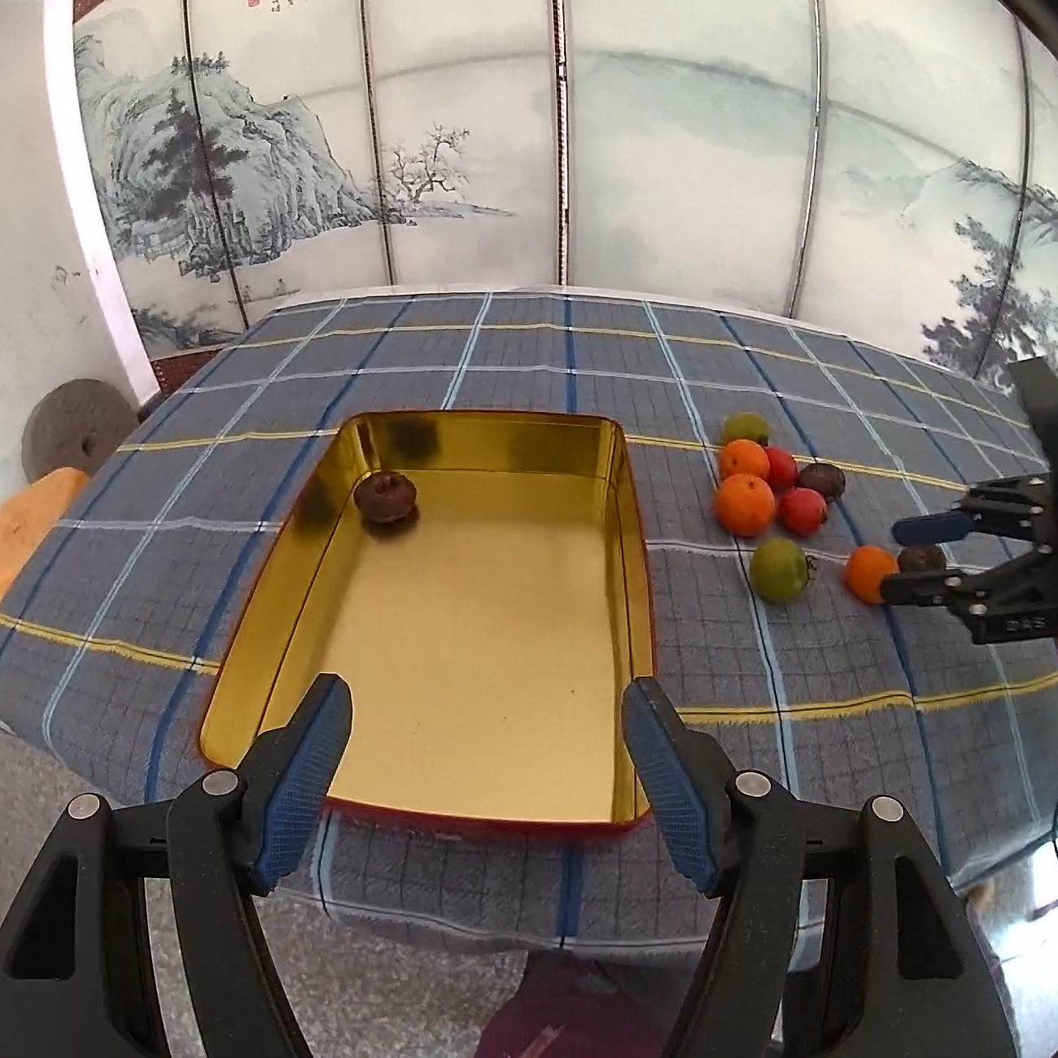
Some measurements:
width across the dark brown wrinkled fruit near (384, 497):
4 cm
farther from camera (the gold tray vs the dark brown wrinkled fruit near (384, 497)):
The dark brown wrinkled fruit
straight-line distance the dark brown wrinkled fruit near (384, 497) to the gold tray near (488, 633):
11 cm
